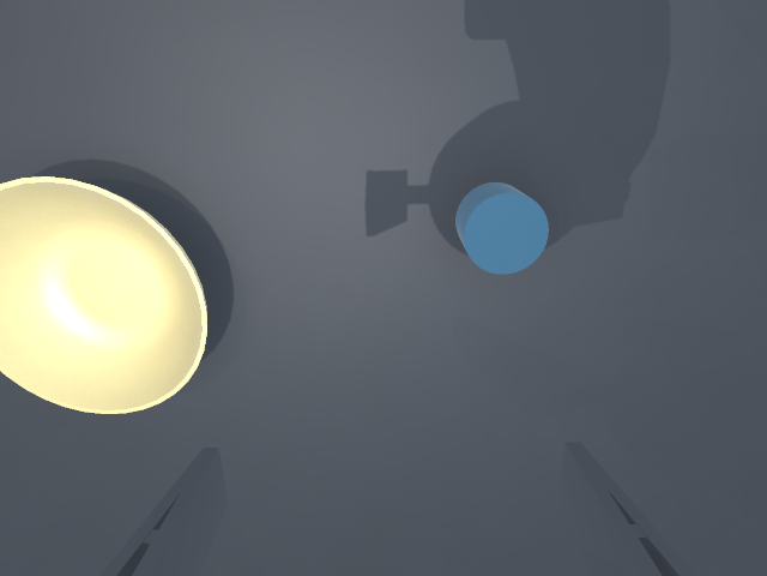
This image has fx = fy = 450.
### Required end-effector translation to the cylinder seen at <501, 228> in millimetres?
right 64; up 26; forward 163

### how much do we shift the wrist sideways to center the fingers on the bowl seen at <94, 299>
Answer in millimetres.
left 207

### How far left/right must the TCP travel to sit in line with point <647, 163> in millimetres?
right 161

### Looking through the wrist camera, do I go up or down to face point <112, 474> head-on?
down

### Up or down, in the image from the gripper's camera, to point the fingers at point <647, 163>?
up

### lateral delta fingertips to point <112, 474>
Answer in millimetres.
left 233

